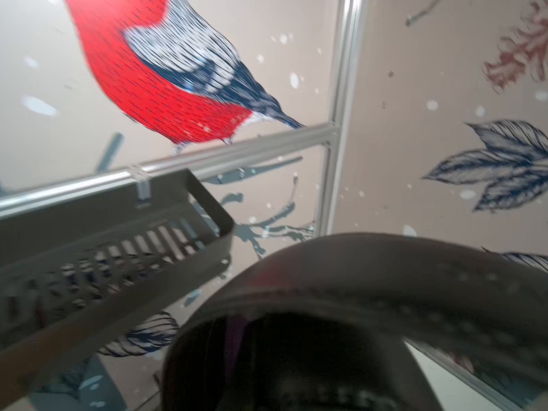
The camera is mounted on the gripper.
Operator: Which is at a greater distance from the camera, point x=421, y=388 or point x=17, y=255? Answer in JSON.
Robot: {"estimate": "point x=17, y=255"}
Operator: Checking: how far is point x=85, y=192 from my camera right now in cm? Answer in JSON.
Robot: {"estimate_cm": 23.4}
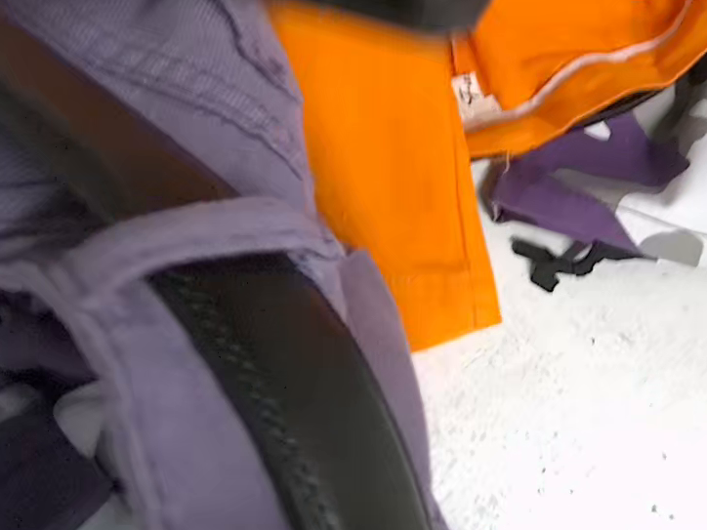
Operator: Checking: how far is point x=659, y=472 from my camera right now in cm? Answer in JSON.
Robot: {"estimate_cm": 30.6}
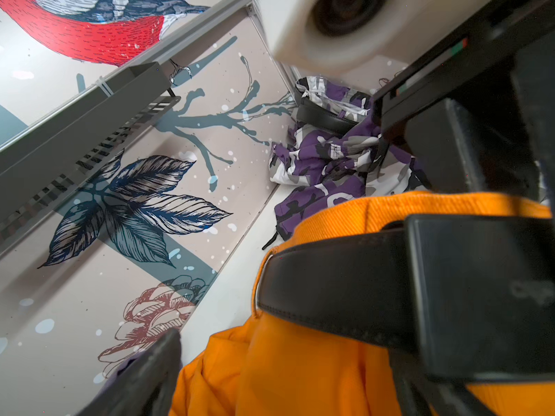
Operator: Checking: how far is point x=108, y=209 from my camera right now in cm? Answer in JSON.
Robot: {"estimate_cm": 48.0}
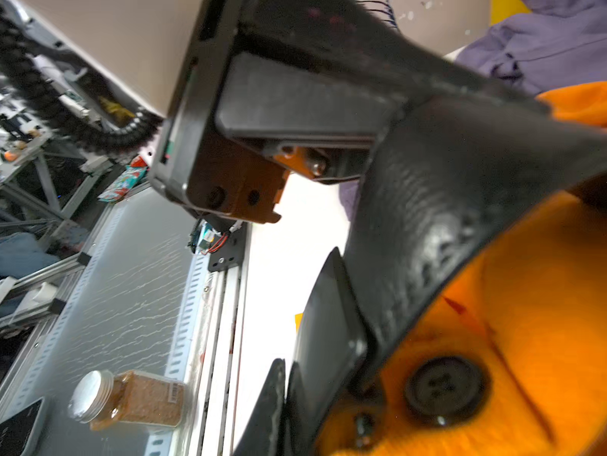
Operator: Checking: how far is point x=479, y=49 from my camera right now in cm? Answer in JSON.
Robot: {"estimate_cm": 41.1}
